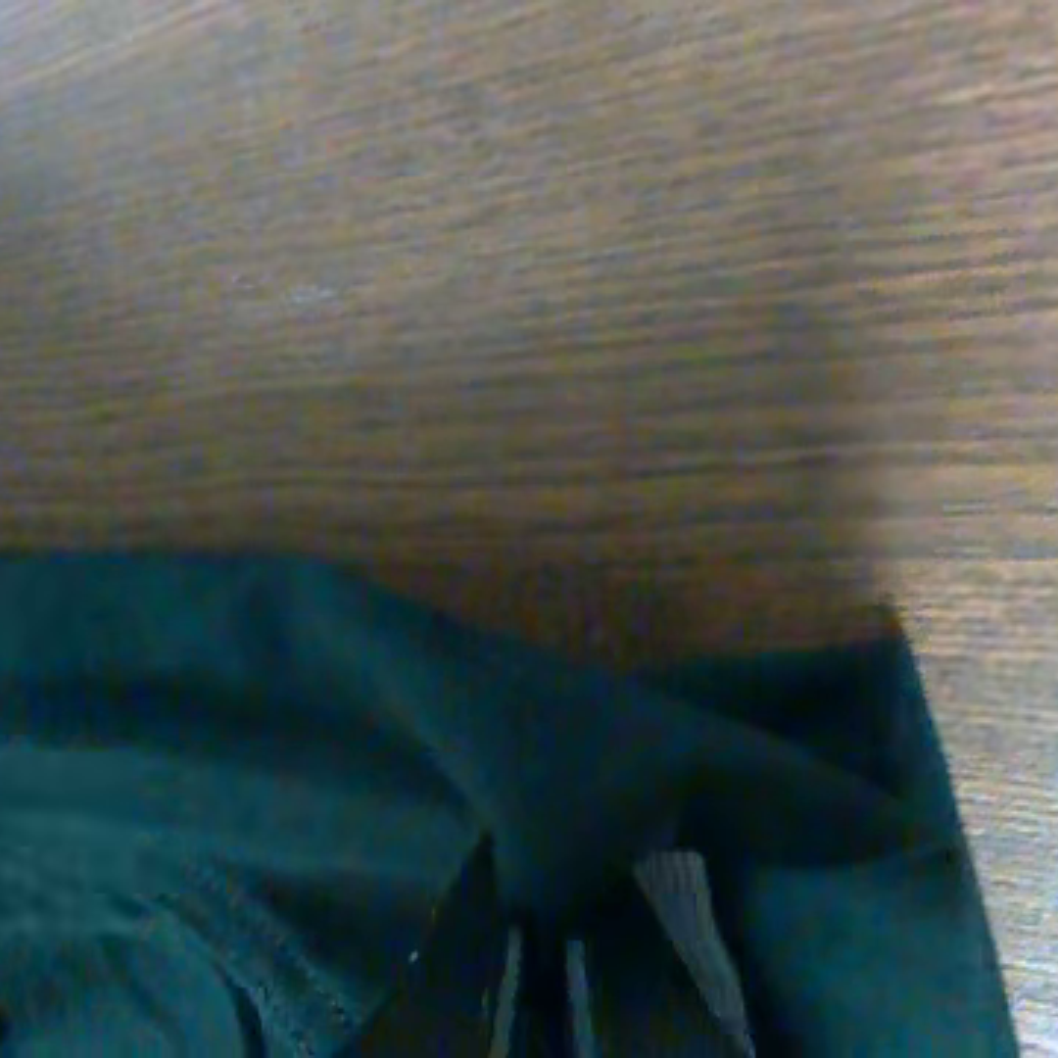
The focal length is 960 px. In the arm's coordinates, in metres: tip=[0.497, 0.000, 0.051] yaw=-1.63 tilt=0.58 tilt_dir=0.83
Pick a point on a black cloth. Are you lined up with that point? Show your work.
Black cloth: at (204, 794)
Spot straight below the gripper: (703, 742)
Gap right in the image ~ -0.104 m
Gap up in the image ~ -0.027 m
Image right, in the arm's axes = (cos(yaw), sin(yaw)) = (cos(-1.63), sin(-1.63)) = (-0.059, -0.998)
Image up, in the arm's axes = (-sin(yaw), cos(yaw)) = (0.998, -0.059)
Move = gap right * image right + gap up * image up = -0.104 * (-0.059, -0.998) + (-0.027) * (0.998, -0.059) = (-0.021, 0.105) m
Goal = tip + move = (0.497, 0.000) + (-0.021, 0.105) = (0.476, 0.105) m
Distance to move = sqrt((-0.021)**2 + 0.105**2) = 0.107 m
Lined up (within 0.02 m)? 0.107 >= 0.02, so no
